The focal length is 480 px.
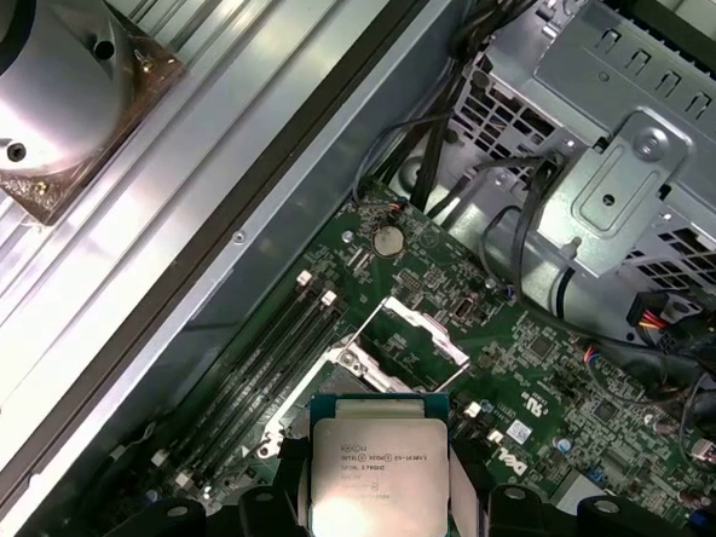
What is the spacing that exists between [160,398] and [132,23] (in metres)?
0.275

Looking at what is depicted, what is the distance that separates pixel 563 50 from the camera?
0.823ft

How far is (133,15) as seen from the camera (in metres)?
0.361

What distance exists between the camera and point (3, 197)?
0.353 meters

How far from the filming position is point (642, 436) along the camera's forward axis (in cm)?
31.2

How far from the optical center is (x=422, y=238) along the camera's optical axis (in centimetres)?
32.6

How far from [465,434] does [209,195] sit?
0.242m

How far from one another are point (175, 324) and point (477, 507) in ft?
0.389

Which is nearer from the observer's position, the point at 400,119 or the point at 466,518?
the point at 466,518

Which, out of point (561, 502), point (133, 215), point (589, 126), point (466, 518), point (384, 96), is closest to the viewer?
point (466, 518)

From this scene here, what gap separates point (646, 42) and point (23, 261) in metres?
0.427

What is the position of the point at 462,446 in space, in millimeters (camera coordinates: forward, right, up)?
(143, 31, -53)

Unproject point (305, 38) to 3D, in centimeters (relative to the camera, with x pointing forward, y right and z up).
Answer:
(35.5, -3.9, 17.2)

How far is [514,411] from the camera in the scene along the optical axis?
0.315 meters

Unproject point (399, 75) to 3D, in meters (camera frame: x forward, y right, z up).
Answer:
(0.229, 0.020, 0.092)

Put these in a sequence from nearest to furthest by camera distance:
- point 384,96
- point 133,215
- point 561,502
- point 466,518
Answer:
point 466,518, point 384,96, point 561,502, point 133,215

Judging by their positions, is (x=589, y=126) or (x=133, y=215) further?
(x=133, y=215)

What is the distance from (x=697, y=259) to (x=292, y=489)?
263 millimetres

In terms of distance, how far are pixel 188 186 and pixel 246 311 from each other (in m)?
0.110

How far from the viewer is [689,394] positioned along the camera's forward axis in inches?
11.92

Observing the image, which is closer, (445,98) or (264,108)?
(445,98)

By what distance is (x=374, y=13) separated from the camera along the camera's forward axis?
35.5 centimetres

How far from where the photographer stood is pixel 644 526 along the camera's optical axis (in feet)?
0.303
